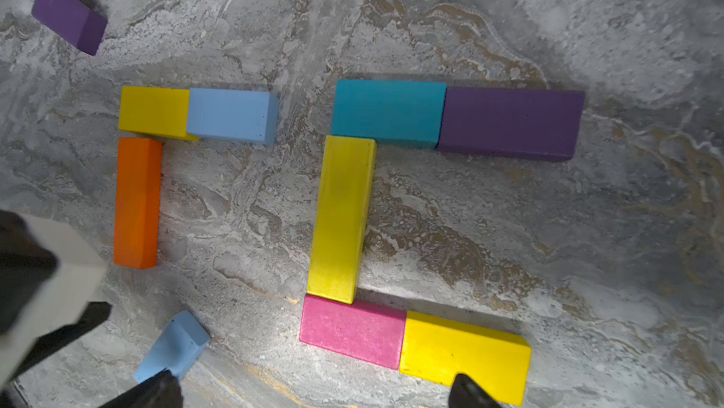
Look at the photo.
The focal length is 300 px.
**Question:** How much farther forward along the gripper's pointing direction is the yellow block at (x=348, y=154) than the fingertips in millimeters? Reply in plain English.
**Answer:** Around 111 millimeters to go.

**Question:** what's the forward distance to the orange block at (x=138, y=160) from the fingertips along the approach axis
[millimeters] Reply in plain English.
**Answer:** Estimated 153 millimeters.

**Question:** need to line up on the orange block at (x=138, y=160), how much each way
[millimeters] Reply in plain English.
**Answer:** 134 millimeters to the left and 27 millimeters up, then it's aligned.

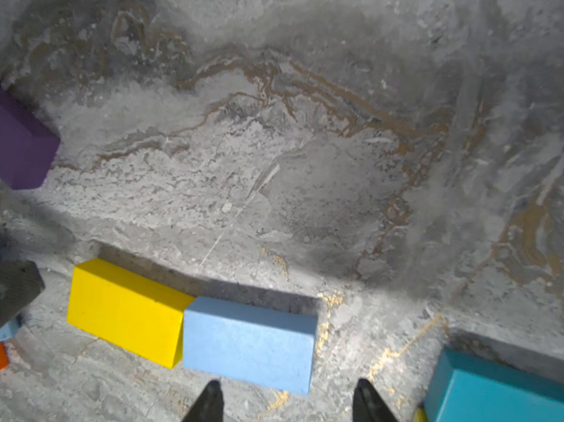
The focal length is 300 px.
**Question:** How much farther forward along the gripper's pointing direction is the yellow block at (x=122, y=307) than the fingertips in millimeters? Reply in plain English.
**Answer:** Around 46 millimeters to go.

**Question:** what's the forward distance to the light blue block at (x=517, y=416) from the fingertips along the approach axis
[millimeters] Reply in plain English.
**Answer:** Estimated 10 millimeters.

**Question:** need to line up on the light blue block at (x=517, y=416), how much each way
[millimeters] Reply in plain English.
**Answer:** 85 millimeters to the right and 23 millimeters down, then it's aligned.

